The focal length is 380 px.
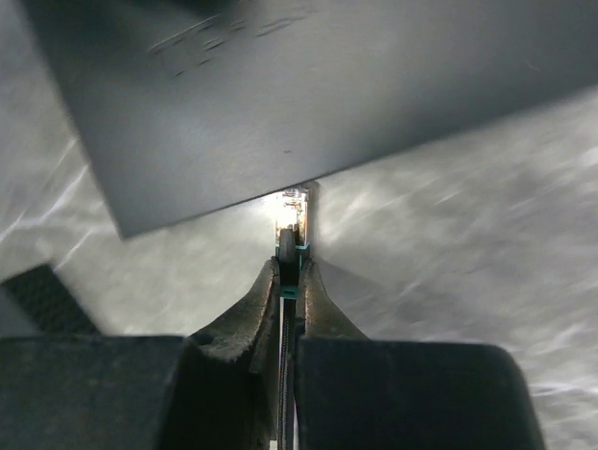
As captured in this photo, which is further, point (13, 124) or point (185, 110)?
point (13, 124)

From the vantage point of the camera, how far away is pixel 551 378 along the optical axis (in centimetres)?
13.9

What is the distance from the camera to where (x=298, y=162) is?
0.14m

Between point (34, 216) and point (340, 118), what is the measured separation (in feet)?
0.50

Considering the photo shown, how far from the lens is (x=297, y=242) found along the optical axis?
0.470ft

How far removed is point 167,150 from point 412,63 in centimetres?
9.8

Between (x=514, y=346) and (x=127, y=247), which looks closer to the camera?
(x=514, y=346)

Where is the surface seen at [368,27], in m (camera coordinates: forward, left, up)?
(0.122, -0.023, 0.064)

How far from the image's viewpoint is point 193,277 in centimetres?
16.7

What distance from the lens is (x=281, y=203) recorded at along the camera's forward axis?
14.1 cm

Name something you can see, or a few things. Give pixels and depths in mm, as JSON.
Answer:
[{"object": "plug", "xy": [293, 225], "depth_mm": 141}]

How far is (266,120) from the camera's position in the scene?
138mm

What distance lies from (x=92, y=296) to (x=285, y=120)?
130mm

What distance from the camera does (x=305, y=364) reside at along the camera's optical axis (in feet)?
0.11

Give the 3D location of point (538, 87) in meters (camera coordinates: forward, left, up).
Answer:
(0.114, -0.074, 0.042)

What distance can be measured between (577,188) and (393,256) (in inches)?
2.50

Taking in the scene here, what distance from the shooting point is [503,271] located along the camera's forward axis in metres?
0.13

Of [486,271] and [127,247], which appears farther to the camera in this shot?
[127,247]
